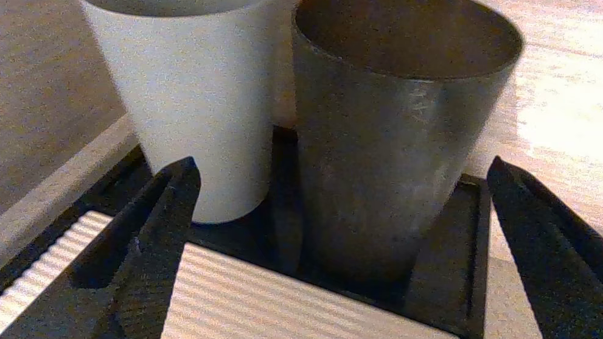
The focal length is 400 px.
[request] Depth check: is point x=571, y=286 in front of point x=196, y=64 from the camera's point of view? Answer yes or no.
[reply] yes
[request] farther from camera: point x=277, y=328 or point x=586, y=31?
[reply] point x=586, y=31
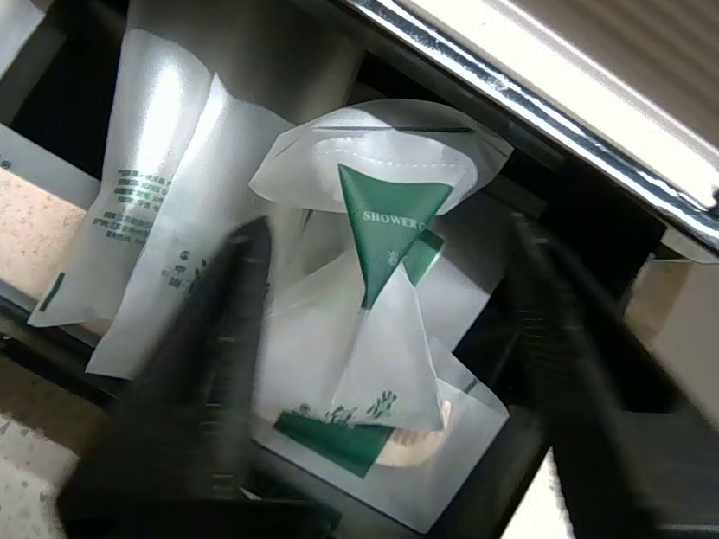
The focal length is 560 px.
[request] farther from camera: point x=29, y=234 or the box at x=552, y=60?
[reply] point x=29, y=234
